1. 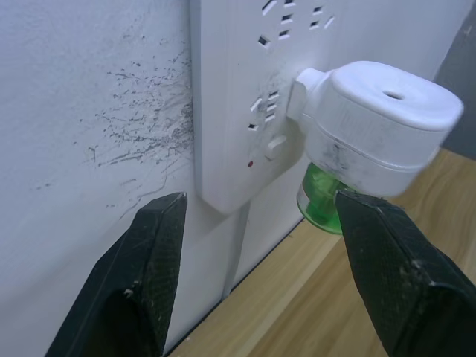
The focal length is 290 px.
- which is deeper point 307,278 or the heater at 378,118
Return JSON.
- {"answer": "point 307,278"}
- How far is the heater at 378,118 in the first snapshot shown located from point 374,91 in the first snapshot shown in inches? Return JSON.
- {"answer_in": 0.5}
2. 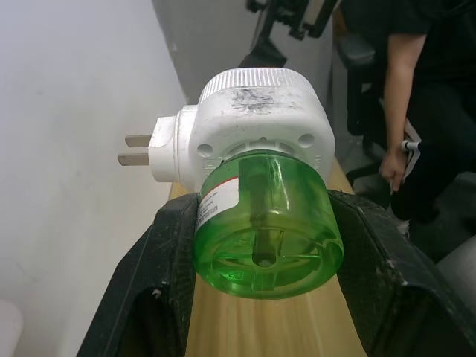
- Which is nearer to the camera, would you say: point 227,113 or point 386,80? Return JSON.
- {"answer": "point 227,113"}
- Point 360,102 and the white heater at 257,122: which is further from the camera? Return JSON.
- {"answer": "point 360,102"}
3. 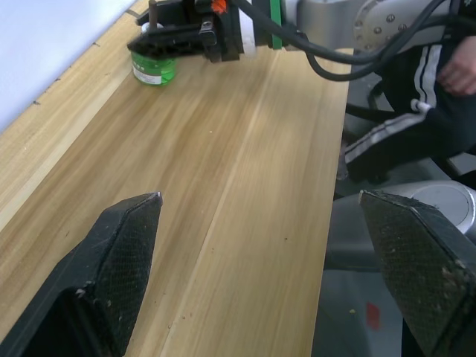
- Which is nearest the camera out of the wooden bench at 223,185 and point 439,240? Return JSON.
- {"answer": "point 439,240"}
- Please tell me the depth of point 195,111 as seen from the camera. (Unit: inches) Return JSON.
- {"answer_in": 11.8}
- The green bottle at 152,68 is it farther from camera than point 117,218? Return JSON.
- {"answer": true}
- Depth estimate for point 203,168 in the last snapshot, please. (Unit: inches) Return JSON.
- {"answer_in": 10.7}
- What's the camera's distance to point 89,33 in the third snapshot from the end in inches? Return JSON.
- {"answer_in": 3.7}
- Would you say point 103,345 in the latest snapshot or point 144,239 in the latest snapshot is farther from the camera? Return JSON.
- {"answer": "point 144,239 in the latest snapshot"}
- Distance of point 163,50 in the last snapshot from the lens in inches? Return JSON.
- {"answer_in": 9.8}
